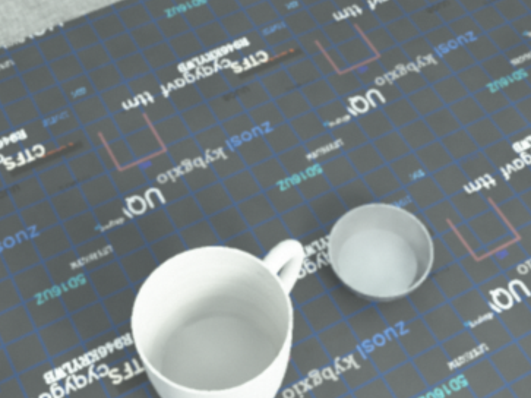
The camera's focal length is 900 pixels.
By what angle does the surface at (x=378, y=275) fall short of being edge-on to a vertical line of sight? 90 degrees
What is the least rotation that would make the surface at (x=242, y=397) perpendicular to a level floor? 1 degree
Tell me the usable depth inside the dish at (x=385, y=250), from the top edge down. 2 centimetres
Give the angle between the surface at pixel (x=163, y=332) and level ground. 83 degrees
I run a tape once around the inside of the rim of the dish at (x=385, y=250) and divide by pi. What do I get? 6 centimetres
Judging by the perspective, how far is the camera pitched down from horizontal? 59 degrees
